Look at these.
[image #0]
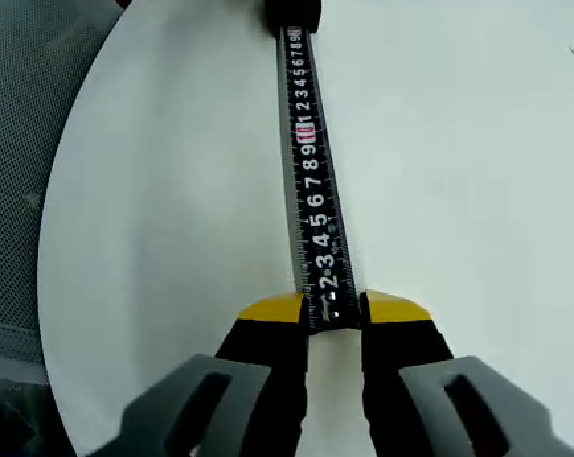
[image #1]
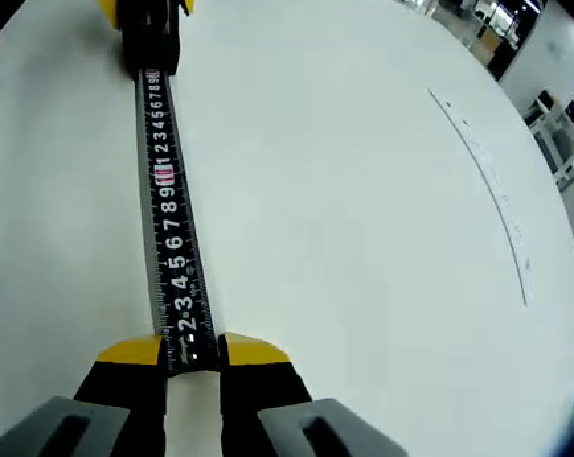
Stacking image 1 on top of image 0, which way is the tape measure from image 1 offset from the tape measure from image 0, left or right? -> left
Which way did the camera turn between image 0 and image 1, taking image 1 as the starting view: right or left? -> left
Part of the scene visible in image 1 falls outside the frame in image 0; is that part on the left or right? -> right
